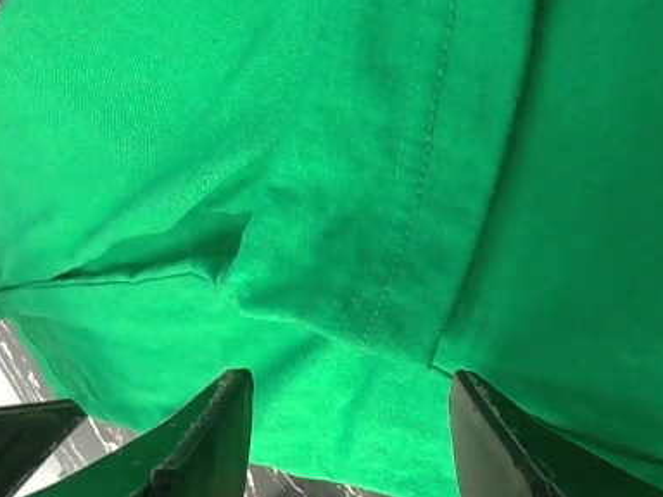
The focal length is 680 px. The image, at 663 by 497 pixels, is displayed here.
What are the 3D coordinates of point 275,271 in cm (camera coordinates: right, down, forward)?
(-1.4, 0.6, 17.0)

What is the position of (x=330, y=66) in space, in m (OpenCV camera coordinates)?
(0.000, -0.038, 0.144)

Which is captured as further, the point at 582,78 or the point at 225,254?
the point at 225,254

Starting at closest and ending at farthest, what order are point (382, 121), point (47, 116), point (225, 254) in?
point (382, 121) → point (225, 254) → point (47, 116)

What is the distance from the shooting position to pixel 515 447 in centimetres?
9.6

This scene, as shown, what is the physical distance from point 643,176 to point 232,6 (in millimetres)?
107

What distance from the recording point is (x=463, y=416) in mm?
130

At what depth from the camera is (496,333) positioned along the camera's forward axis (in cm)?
14.9

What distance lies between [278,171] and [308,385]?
8.4 centimetres

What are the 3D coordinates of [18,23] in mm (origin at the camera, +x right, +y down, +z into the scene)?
(-111, -80, 249)

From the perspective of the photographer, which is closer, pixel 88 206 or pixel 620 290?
pixel 620 290

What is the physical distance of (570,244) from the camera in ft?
0.424

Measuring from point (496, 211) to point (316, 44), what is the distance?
0.052 m

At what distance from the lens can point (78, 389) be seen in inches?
18.77

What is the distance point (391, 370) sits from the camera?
184mm

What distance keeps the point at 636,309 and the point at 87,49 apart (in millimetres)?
188

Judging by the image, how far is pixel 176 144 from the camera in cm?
21.8

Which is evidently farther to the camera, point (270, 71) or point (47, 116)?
point (47, 116)

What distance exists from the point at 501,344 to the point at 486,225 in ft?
0.092

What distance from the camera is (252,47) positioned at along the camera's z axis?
17.1 cm

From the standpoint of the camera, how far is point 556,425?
0.472 ft

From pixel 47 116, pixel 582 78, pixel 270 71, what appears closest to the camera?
pixel 582 78

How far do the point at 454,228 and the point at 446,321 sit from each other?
2.4cm
